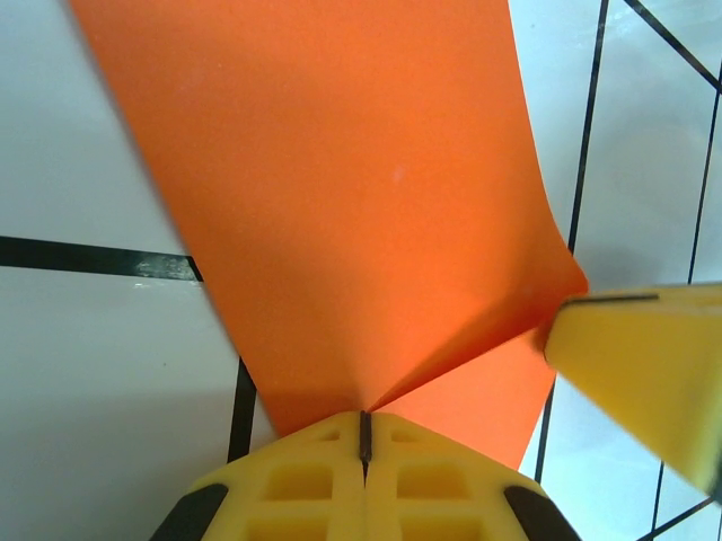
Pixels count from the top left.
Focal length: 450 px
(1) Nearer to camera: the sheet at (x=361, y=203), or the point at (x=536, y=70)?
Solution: Closer: the sheet at (x=361, y=203)
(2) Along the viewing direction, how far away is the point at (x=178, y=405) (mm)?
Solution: Its depth is about 74 millimetres.
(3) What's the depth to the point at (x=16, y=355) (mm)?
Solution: It's roughly 61 millimetres from the lens.
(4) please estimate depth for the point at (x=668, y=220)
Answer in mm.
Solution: About 176 millimetres.
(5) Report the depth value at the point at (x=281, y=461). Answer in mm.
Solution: I'd say 71 millimetres.
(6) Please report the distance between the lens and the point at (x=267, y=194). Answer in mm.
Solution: Approximately 79 millimetres.
